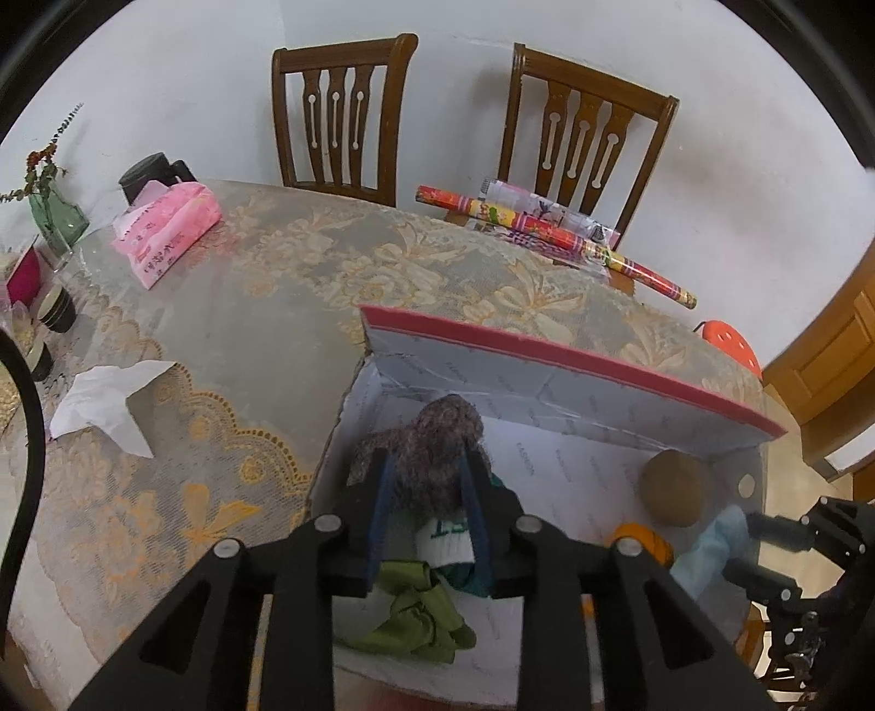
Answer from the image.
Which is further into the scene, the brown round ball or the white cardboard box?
the white cardboard box
